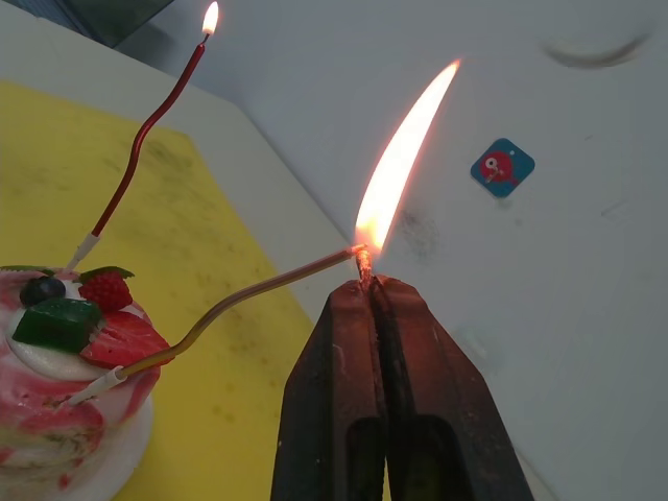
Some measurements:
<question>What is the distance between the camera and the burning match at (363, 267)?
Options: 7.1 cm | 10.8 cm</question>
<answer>10.8 cm</answer>
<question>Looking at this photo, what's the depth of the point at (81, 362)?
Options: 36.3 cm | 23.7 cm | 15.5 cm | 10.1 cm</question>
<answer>15.5 cm</answer>
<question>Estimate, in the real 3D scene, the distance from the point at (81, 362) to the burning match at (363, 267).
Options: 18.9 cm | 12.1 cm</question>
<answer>12.1 cm</answer>
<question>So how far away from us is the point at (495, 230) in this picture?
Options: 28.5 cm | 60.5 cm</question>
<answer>60.5 cm</answer>
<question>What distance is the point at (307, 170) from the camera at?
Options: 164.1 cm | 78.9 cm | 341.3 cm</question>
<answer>78.9 cm</answer>
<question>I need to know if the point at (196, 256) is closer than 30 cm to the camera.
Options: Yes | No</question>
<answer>No</answer>
